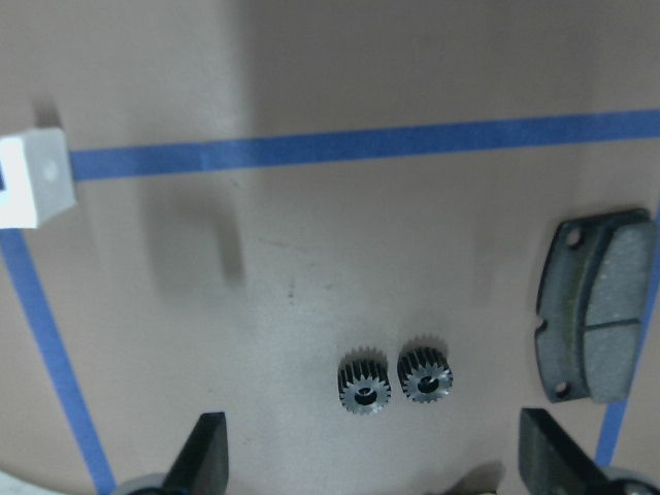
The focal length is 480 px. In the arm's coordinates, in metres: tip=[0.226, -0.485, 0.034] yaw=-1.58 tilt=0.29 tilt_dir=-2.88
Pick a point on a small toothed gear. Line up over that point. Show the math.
Small toothed gear: at (425, 373)
Going straight down, the gripper lands at: (354, 347)
Gap right in the picture ~ 0.028 m
Gap up in the picture ~ -0.008 m
Picture right, in the arm's axes = (cos(yaw), sin(yaw)) = (cos(-1.58), sin(-1.58)) = (-0.009, -1.000)
Picture up, in the arm's axes = (-sin(yaw), cos(yaw)) = (1.000, -0.009)
Move = gap right * picture right + gap up * picture up = 0.028 * (-0.009, -1.000) + (-0.008) * (1.000, -0.009) = (-0.008, -0.028) m
Goal = tip + move = (0.226, -0.485) + (-0.008, -0.028) = (0.218, -0.513) m
Length of the move = sqrt((-0.008)**2 + (-0.028)**2) = 0.029 m
Already lined up (within 0.02 m)? 0.029 >= 0.02, so no
